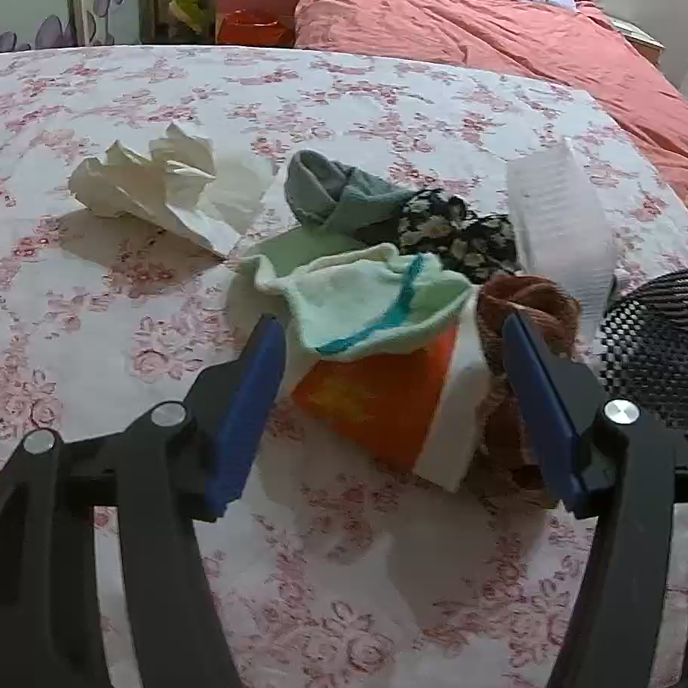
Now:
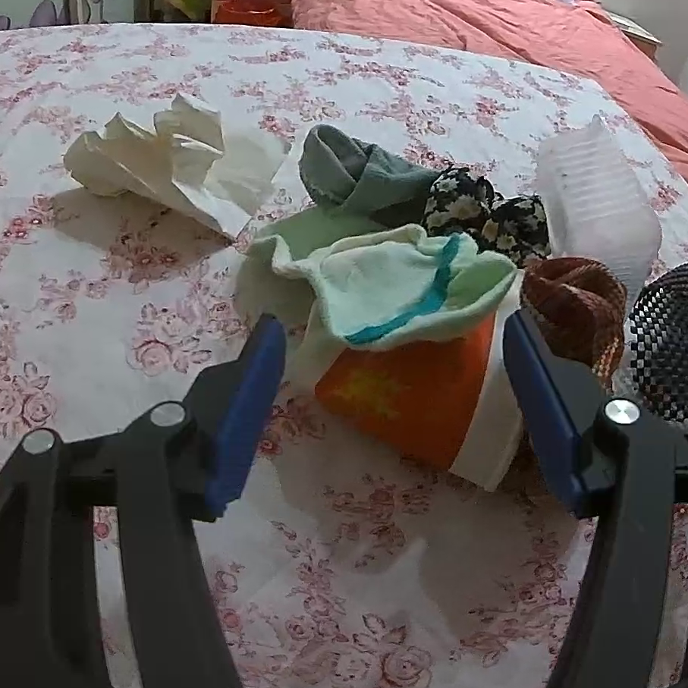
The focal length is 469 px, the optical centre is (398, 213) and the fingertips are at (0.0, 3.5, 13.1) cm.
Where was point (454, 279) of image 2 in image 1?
[416, 296]
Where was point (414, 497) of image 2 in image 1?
[383, 495]
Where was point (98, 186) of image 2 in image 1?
[100, 208]
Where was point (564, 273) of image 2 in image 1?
[515, 291]
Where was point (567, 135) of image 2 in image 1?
[543, 153]
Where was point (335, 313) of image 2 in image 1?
[309, 328]
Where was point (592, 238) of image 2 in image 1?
[552, 255]
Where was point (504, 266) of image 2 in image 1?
[460, 285]
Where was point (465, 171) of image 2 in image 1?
[437, 192]
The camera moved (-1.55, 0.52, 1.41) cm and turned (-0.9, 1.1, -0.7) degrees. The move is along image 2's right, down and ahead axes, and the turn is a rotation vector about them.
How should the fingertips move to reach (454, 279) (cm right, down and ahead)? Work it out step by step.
In image 1: (416, 296)
Lens distortion: small
Without the rotation = (416, 296) rotated by (0.9, -1.1, 0.7) degrees = (406, 289)
Parallax in x = 406 - 454 = -48 px
Pixels from centre = 406 - 398 = 8 px
Depth = (focal length * move right - pixels from centre * move ahead) / parallax = (469 * (-1.55) - 8 * 1.41) / (-48) = (-726.95 - 11.28) / (-48) = -738.23 / (-48) = 15.4 cm
Right of the camera = (x - centre x) * depth / focal length = (454 - 398) * 15.4 / 469 = 1.8 cm
Down from the camera = (y - centre y) * depth / focal length = (279 - 213) * 15.4 / 469 = 2.2 cm
From the fingertips = (right, down, depth) - fingertips = (1.8, 2.2, 15.4) - (0.0, 3.5, 13.1) = (1.8, -1.3, 2.3) cm
Would the fingertips close on that exact spot? no
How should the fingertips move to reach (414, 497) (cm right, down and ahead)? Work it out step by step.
In image 1: (383, 495)
Lens distortion: too large to triangulate
Estimated depth: about 14.4 cm
Right of the camera: about 0.6 cm
Down from the camera: about 10.1 cm
From the fingertips = (right, down, depth) - fingertips = (0.6, 10.1, 14.4) - (0.0, 3.5, 13.1) = (0.6, 6.6, 1.3) cm
Would the fingertips close on that exact spot? no
